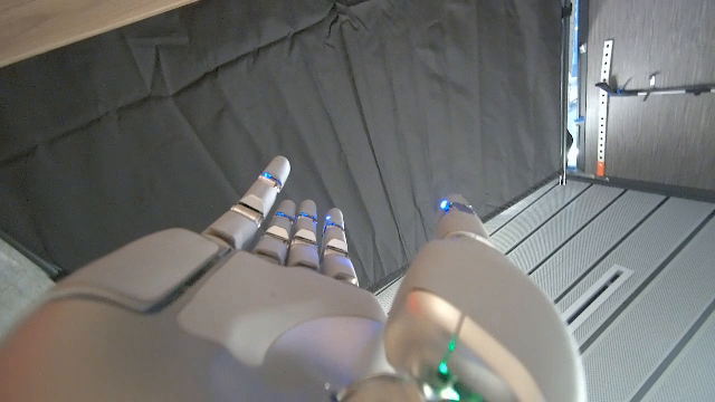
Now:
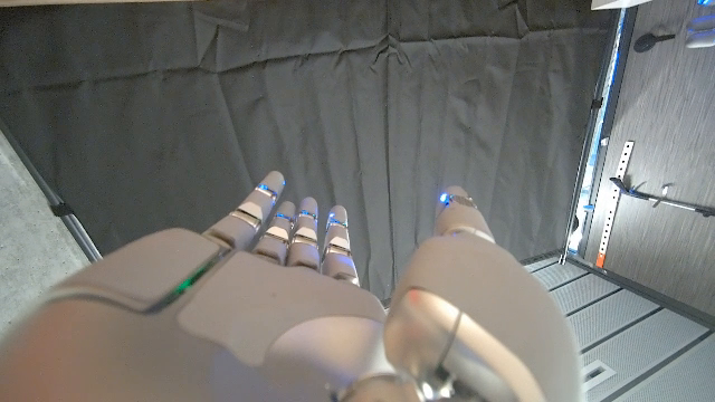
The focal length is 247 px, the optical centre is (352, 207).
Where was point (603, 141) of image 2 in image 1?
[582, 47]
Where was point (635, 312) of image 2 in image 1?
[641, 209]
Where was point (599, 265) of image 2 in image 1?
[600, 174]
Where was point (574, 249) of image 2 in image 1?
[573, 165]
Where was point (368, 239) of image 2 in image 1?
[368, 217]
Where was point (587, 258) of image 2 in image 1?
[587, 170]
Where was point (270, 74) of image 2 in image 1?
[225, 81]
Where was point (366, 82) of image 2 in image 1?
[326, 59]
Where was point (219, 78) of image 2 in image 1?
[174, 101]
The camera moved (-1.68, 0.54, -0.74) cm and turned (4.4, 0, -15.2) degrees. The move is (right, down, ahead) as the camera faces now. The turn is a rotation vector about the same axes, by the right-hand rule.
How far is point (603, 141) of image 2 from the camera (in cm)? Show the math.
Match in image 1: (582, 47)
Lens distortion: small, but non-square pixels can throw off triangulation
Depth ≈ 153.8 cm
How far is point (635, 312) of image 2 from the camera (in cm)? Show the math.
Match in image 1: (641, 209)
Lens distortion: small, but non-square pixels can throw off triangulation
Depth ≈ 159.6 cm
